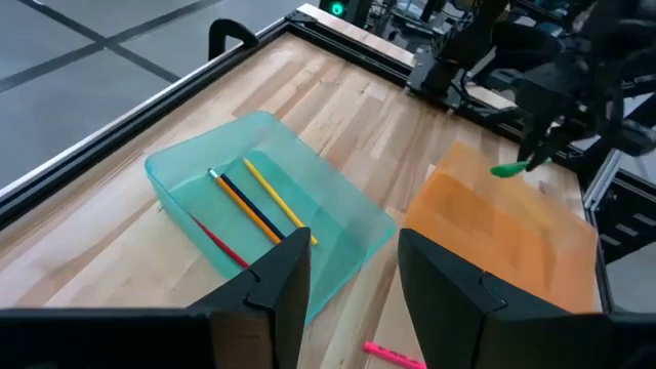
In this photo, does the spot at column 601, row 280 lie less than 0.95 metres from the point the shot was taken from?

yes

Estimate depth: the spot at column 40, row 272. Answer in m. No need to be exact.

~0.33 metres

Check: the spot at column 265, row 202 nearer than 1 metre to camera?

yes

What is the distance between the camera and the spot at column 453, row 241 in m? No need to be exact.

~0.51 metres

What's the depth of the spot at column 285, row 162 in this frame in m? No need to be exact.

~0.50 metres

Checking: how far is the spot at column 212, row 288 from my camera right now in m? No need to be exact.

~0.37 metres

